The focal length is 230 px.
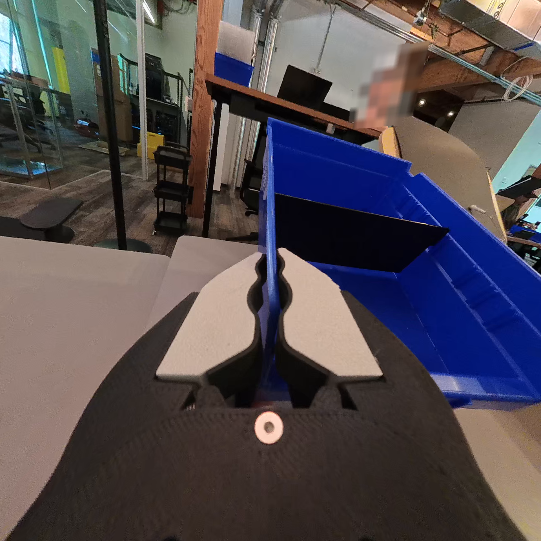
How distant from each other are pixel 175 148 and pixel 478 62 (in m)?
5.900

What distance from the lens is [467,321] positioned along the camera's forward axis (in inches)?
8.09

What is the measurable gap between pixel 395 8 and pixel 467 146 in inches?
168.27

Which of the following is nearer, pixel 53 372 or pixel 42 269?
pixel 53 372

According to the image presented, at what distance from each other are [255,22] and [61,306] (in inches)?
176.81

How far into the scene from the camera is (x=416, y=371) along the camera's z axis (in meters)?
0.064

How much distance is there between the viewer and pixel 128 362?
6.7 cm

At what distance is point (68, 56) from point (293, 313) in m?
6.215

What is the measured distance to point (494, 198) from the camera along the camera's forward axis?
0.527 metres

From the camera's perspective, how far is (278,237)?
233 millimetres

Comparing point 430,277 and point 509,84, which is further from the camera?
point 509,84

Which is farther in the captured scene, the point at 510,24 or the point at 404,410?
the point at 510,24

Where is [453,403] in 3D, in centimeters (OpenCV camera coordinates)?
(11.6, 8.4, 14.4)

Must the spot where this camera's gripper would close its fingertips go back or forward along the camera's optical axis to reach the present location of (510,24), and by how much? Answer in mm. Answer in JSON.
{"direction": "forward", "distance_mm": 2353}

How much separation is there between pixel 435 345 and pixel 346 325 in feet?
0.687

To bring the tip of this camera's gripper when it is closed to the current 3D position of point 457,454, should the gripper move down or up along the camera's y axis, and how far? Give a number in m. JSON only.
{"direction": "down", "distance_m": 0.050}

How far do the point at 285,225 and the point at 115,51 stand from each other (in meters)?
5.952

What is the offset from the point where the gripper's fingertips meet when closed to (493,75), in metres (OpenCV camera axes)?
(3.926, -3.425, 3.854)

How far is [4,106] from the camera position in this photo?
309.8 cm

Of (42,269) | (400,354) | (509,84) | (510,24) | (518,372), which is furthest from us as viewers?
(509,84)

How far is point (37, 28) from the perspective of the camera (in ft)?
11.171

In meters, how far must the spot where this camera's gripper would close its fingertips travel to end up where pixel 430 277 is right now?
0.205

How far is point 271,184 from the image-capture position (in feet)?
0.562

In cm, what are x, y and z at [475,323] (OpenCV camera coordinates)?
(18.0, 4.6, 20.0)

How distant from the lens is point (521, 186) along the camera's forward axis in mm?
2083

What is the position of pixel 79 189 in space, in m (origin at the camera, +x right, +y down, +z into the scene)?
(-2.151, -0.907, 2.550)

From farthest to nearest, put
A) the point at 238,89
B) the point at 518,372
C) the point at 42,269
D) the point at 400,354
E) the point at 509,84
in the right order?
the point at 509,84 → the point at 238,89 → the point at 42,269 → the point at 518,372 → the point at 400,354
